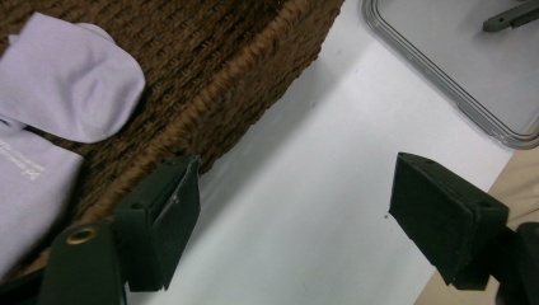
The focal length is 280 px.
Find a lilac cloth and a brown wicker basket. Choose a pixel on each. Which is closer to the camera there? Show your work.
Lilac cloth: pixel (71, 79), depth ~ 20.2 cm
Brown wicker basket: pixel (223, 51), depth ~ 22.5 cm
Depths: 20.2 < 22.5
Closer to the camera: lilac cloth
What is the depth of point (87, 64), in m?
0.205
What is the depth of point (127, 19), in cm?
22.4
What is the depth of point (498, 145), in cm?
23.8
